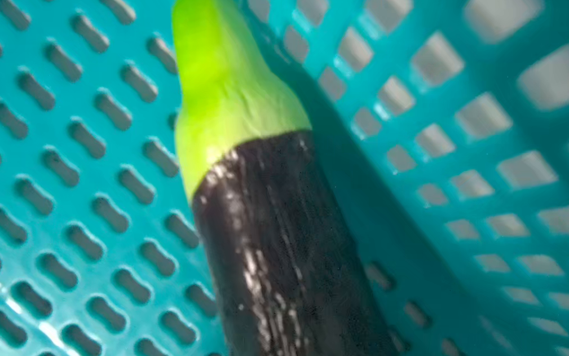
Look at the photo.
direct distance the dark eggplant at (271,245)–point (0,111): 7.7 centimeters
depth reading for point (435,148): 7.0 centimeters
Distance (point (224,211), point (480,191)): 4.8 centimeters
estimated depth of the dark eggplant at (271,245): 6.9 centimeters
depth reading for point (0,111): 10.1 centimeters
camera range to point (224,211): 7.2 centimeters
